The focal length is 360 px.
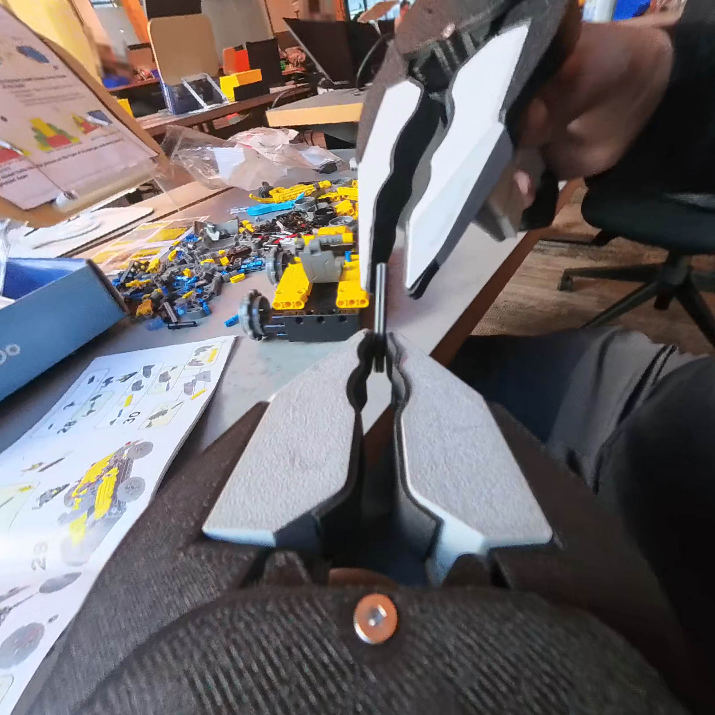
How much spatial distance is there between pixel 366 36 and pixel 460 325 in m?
1.218

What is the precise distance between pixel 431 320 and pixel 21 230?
647 millimetres

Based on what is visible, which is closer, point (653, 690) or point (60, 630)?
point (653, 690)

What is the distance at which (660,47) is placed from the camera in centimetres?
16.8

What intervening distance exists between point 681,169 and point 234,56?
213.16 inches

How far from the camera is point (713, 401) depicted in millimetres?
177

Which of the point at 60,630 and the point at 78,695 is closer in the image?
the point at 78,695

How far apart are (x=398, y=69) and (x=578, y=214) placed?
2.145 m

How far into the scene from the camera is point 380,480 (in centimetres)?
21.3

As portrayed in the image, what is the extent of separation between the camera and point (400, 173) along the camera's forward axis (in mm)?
156

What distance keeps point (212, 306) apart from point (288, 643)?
13.87 inches

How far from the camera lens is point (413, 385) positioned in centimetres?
10.0

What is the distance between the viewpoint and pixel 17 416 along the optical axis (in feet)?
0.922

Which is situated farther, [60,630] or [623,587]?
[60,630]

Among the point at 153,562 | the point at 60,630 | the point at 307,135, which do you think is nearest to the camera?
the point at 153,562

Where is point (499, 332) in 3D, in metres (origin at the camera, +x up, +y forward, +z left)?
(0.090, 1.247, -0.515)

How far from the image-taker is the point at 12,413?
28.5cm

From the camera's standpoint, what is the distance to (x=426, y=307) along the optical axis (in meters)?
0.292

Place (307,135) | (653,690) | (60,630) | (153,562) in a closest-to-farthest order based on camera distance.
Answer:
(653,690), (153,562), (60,630), (307,135)

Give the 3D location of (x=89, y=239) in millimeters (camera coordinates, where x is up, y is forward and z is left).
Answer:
(186, 603, 418)

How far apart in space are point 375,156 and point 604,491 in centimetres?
24.4

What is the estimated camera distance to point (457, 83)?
0.141 meters

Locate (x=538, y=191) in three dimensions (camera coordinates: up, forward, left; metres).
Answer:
(0.090, 0.191, -0.100)
